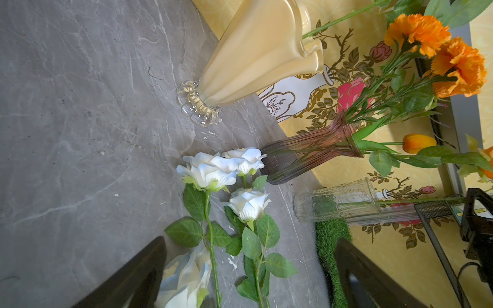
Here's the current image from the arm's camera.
In which lateral direction, left or right, does the green stem near [208, 191] sit relative to the gripper?
Answer:
With respect to the fingers, the green stem near [208, 191] is located on the left.
left/right distance from the fingertips to the pale blue-white rose near [209, 171]
Answer:
Measured sideways from the fingers, the position of the pale blue-white rose near [209, 171] is 5.5 cm left.
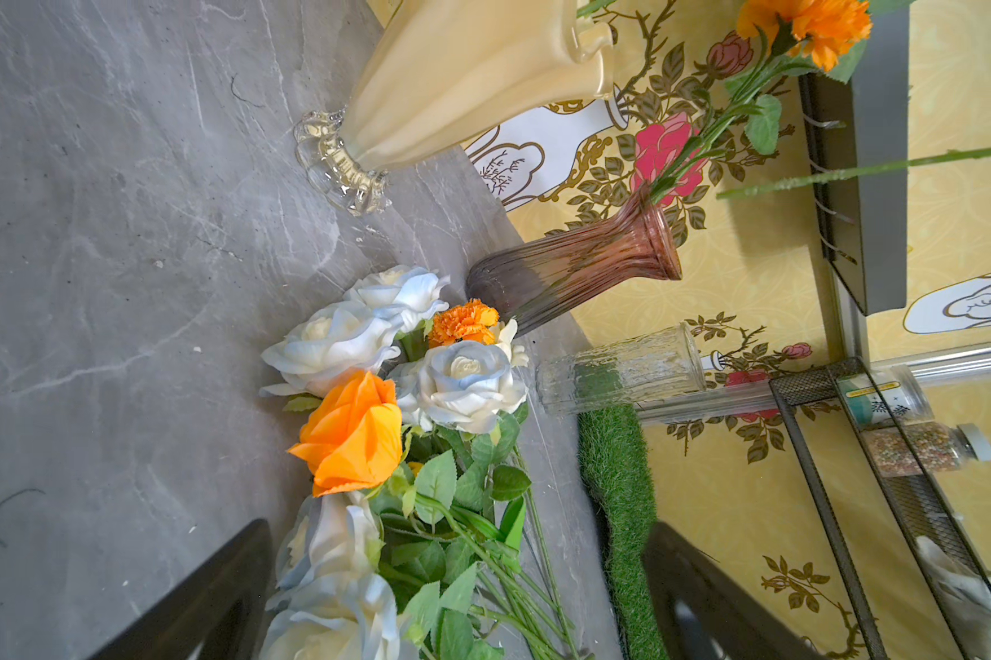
In which lateral direction, left or right, does the orange marigold near [831, 24] sit relative to the gripper?
Answer:
With respect to the fingers, the orange marigold near [831, 24] is located on the right.
left/right distance from the fingertips to the orange rose near [349, 449]
Answer:
Measured sideways from the fingers, the position of the orange rose near [349, 449] is 5.3 cm left.
